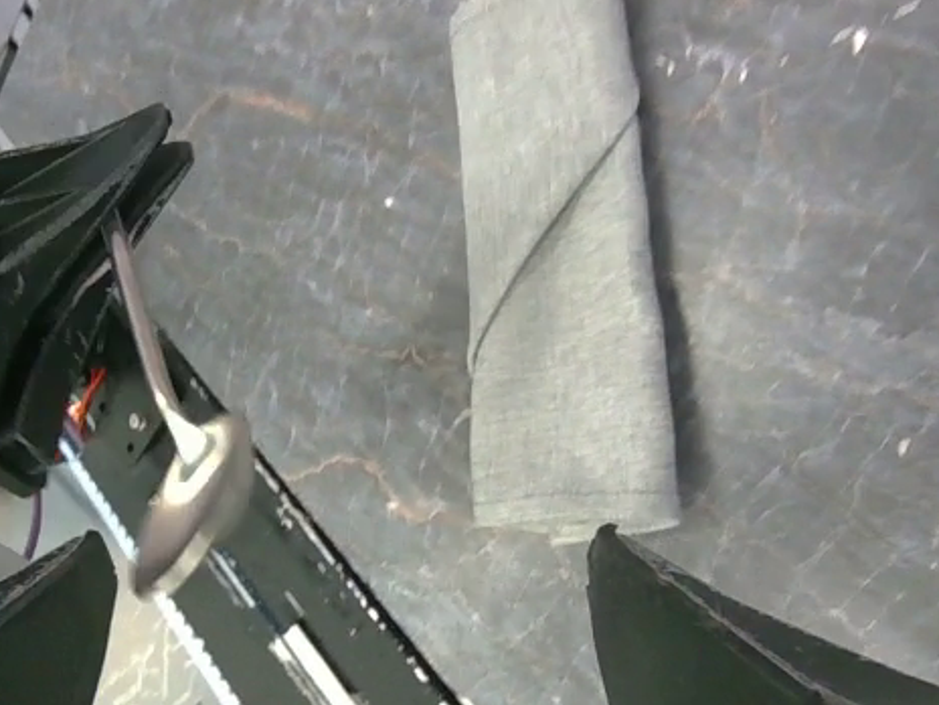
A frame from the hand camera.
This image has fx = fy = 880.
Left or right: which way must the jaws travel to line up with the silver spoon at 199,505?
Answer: Left.
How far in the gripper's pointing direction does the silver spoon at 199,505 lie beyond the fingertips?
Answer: 1.4 in.
